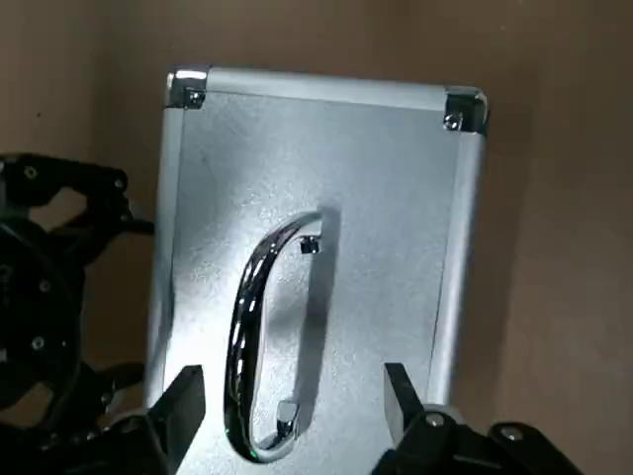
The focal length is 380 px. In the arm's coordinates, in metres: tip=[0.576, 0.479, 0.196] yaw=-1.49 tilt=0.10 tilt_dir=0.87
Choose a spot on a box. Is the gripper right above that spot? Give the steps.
Box: at (316, 198)
Going straight down, the gripper lands at: (307, 342)
Error right in the picture ≈ 0.006 m
Error up in the picture ≈ 0.073 m
Picture right, in the arm's axes = (cos(yaw), sin(yaw)) = (cos(-1.49), sin(-1.49)) = (0.081, -0.997)
Picture up, in the arm's axes = (-sin(yaw), cos(yaw)) = (0.997, 0.081)
Move = error right · picture right + error up · picture up = 0.006 · (0.081, -0.997) + 0.073 · (0.997, 0.081) = (0.073, 0.000) m
Goal = tip + move = (0.576, 0.479) + (0.073, 0.000) = (0.649, 0.479) m
Length of the move = √(0.073² + 0.000²) = 0.073 m
Lined up (within 0.02 m)? 0.073 ≥ 0.02, so no
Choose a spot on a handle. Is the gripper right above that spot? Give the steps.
Handle: at (259, 327)
Going straight down, the gripper lands at: (307, 342)
Error right in the picture ≈ -0.017 m
Error up in the picture ≈ 0.016 m
Picture right, in the arm's axes = (cos(yaw), sin(yaw)) = (cos(-1.49), sin(-1.49)) = (0.081, -0.997)
Picture up, in the arm's axes = (-sin(yaw), cos(yaw)) = (0.997, 0.081)
Move = error right · picture right + error up · picture up = -0.017 · (0.081, -0.997) + 0.016 · (0.997, 0.081) = (0.015, 0.018) m
Goal = tip + move = (0.576, 0.479) + (0.015, 0.018) = (0.591, 0.497) m
Length of the move = √(0.015² + 0.018²) = 0.023 m
Lined up (within 0.02 m)? 0.023 ≥ 0.02, so no
